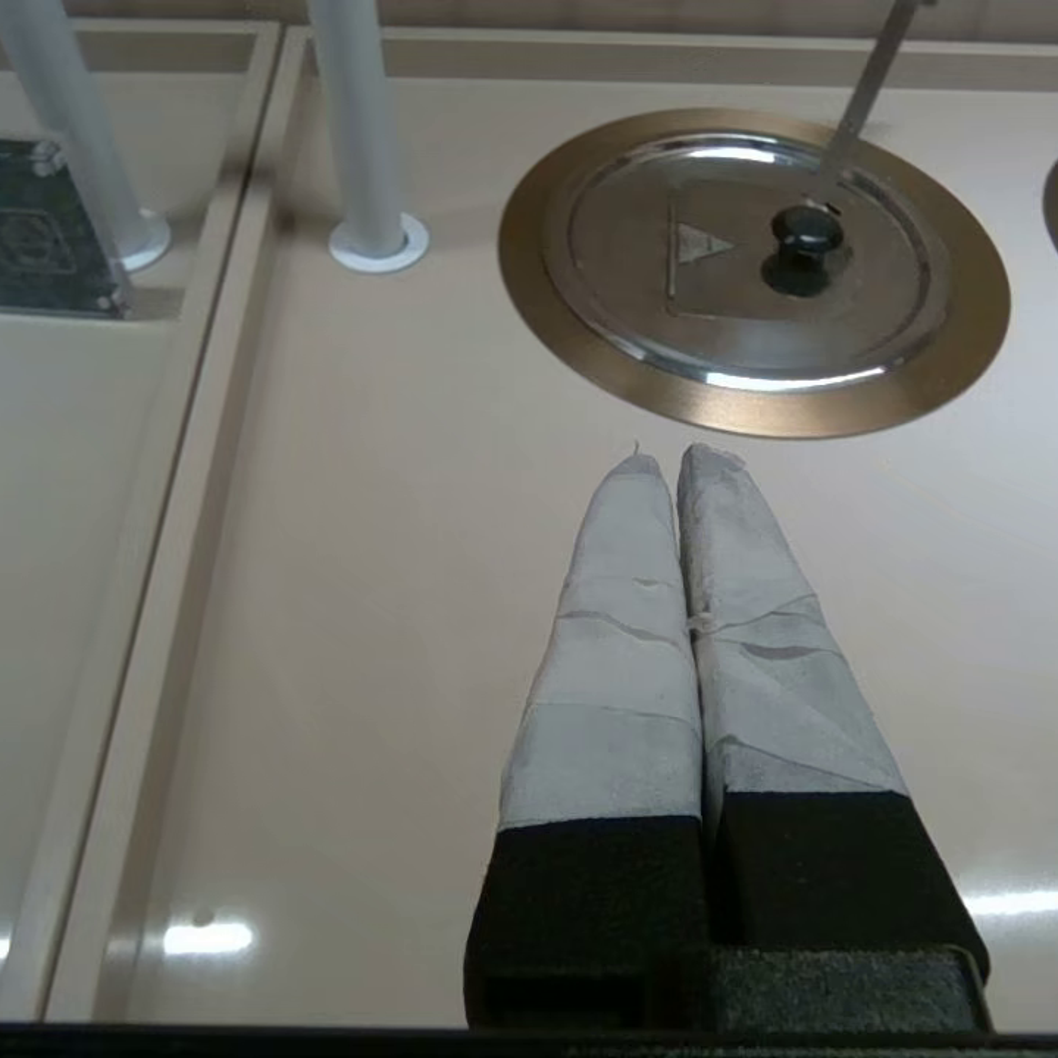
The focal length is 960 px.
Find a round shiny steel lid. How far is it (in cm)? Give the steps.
Location: (639, 247)
Endpoints: (505, 217), (1003, 330)
Apparent size = sqrt((1003 - 505)^2 + (330 - 217)^2) = 511 px
Physical size: about 29.8 cm
Depth = focal length * physical size / apparent size = 960 * 29.8 / 511 = 56.0 cm
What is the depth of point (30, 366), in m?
0.485
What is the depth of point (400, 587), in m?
0.419
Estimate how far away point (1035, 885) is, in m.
0.361
